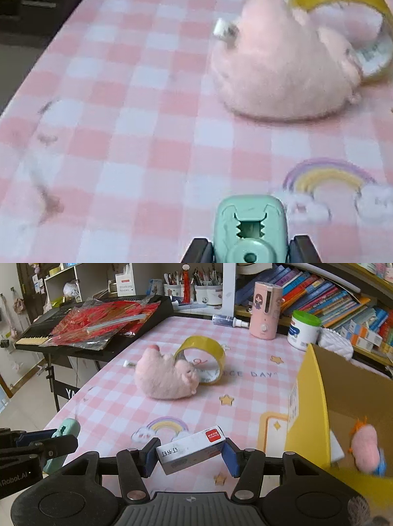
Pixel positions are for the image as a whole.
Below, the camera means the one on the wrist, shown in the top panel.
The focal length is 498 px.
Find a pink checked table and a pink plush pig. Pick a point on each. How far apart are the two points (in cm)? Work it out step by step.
Pink checked table: pixel (133, 95), depth ~ 36.1 cm
Pink plush pig: pixel (286, 62), depth ~ 31.9 cm
Difference in the image plane ~ 11.2 cm
Depth difference = 36.1 - 31.9 = 4.2 cm
Total distance = sqrt(difference in the image plane**2 + depth difference**2) = sqrt(11.2**2 + 4.2**2) = 12.0 cm
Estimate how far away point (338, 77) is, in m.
0.344
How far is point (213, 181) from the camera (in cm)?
31.2
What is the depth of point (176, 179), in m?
0.306
